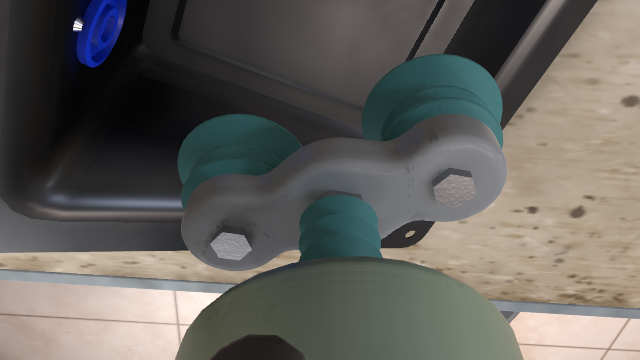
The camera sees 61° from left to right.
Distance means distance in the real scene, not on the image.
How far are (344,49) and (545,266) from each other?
7.45 inches

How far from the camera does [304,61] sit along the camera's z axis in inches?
9.60

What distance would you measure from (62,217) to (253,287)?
0.15 m

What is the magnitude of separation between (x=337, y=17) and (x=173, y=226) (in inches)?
4.37

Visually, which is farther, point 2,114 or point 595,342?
point 595,342

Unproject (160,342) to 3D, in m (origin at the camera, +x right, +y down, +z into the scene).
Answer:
(-0.455, 0.463, 1.554)

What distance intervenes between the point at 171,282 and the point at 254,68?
161 mm

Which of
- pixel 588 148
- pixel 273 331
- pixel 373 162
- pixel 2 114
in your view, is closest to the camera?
pixel 273 331

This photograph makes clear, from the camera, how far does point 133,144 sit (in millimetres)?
219

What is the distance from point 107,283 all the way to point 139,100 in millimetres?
158

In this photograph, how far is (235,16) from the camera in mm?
231

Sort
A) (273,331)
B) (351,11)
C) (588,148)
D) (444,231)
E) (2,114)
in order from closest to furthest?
(273,331), (2,114), (351,11), (588,148), (444,231)

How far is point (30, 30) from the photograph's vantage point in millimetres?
150

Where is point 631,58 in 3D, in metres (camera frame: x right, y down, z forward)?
(0.141, -0.055, 0.247)

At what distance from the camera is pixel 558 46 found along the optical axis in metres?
0.23

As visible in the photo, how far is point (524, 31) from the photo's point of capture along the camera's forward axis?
0.717 feet

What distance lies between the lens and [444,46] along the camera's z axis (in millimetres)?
241

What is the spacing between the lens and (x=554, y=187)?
0.960 feet

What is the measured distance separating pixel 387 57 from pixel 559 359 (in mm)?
1627

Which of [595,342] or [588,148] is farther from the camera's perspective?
[595,342]

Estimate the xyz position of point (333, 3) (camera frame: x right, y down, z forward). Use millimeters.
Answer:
(6, -74, 228)

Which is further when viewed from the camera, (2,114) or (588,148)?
(588,148)

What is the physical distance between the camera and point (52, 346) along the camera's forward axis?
1.56m
